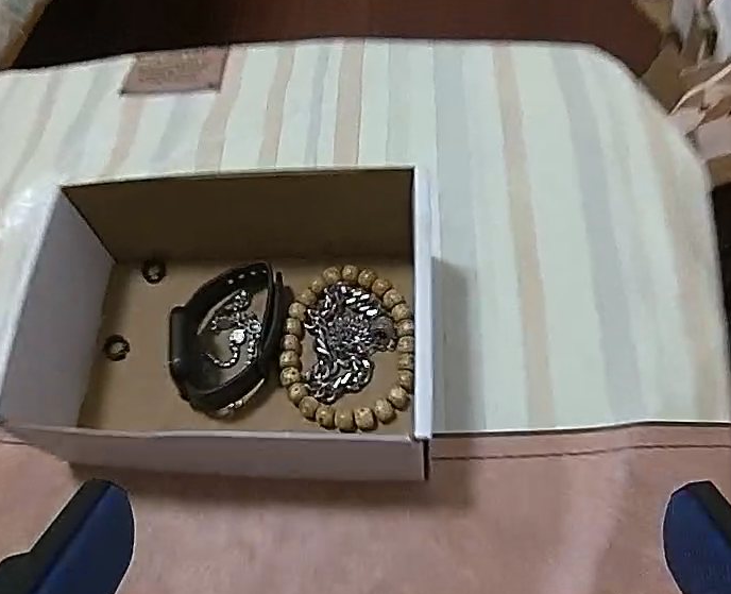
> Looking from the camera, how much further away is the spot at (x=82, y=242) than the spot at (x=15, y=379)?
Roughly 2.3 in farther from the camera.
> Camera-wise, the spot at (x=509, y=152) or the spot at (x=341, y=485), which is closer?
Going with the spot at (x=341, y=485).
> Checking: how far is the spot at (x=248, y=350) from my camera right now?
Maybe 12.5 in.
> Tell me which of the spot at (x=684, y=269) and the spot at (x=145, y=550) is more distant from the lens.
The spot at (x=684, y=269) is further.
> How much distance lies between the spot at (x=15, y=379) and the spot at (x=82, y=242), point to point?
roughly 3.4 in
